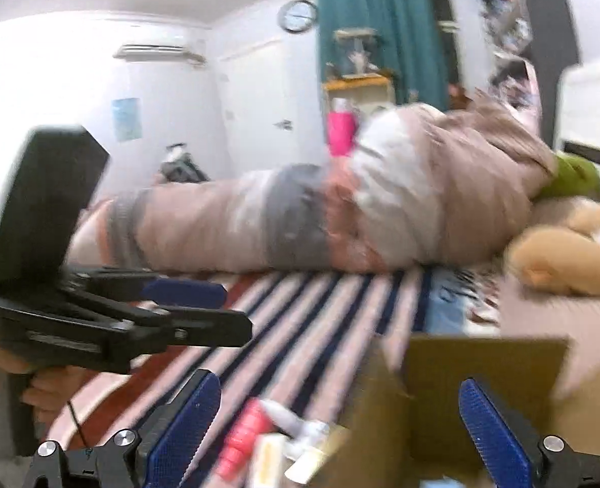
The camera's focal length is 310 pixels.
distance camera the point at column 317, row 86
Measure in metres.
Around 2.936 metres
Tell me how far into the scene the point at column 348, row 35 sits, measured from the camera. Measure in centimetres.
Around 235.0 centimetres
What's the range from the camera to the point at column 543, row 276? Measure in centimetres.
Around 34.0 centimetres
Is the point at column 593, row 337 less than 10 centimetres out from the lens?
No
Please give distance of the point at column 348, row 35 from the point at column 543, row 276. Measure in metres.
Around 2.799 metres
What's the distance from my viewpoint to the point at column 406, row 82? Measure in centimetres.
Around 248.1 centimetres
